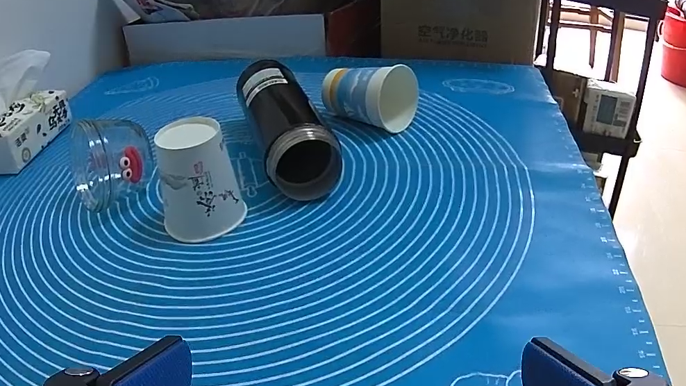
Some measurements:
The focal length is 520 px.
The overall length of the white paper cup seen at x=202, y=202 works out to 0.094 m.
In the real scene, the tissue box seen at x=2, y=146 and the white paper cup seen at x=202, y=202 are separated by 0.305 m, point to point.
